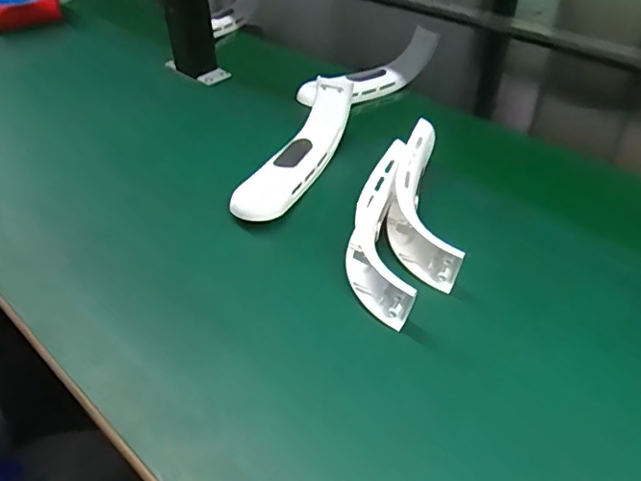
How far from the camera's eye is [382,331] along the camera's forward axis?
0.400 meters

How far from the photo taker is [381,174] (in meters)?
0.470

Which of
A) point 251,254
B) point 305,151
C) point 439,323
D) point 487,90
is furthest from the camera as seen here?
point 487,90

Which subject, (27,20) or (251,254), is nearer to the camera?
(251,254)

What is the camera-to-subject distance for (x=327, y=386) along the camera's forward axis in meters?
0.370

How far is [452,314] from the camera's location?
1.366 ft

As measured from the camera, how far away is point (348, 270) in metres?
0.434

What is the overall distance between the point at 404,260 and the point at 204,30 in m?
0.480

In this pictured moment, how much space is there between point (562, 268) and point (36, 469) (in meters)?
0.993

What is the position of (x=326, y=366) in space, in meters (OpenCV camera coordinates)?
(0.004, 0.088, 0.384)

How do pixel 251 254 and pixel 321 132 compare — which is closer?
pixel 251 254

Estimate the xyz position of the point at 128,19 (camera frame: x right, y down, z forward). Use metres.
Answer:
(-0.376, -0.432, 1.075)

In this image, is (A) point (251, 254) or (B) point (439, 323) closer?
(B) point (439, 323)

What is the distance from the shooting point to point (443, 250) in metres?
0.415

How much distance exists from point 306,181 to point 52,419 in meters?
0.499

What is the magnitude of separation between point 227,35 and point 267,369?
0.682 metres

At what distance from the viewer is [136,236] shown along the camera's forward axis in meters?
0.684

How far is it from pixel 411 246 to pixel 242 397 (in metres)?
0.187

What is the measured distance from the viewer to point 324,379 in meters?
0.374

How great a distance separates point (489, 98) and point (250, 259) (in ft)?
4.057

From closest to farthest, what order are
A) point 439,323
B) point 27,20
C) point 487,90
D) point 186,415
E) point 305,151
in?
point 186,415 < point 439,323 < point 305,151 < point 27,20 < point 487,90

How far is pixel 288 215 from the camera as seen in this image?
0.514m

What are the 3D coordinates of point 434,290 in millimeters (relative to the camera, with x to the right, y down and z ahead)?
(89, 39, 430)
